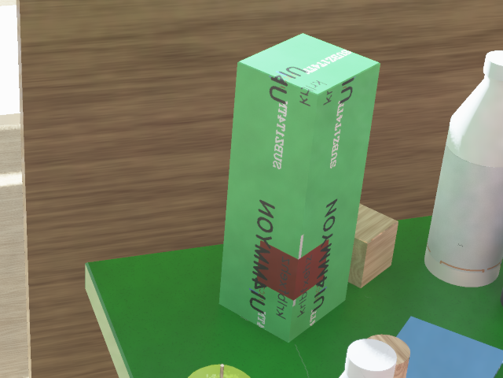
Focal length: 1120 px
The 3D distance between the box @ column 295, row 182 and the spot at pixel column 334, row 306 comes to 15.4 cm.
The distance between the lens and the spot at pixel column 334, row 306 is 92.6 cm.
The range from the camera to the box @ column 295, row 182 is 81.5 cm.
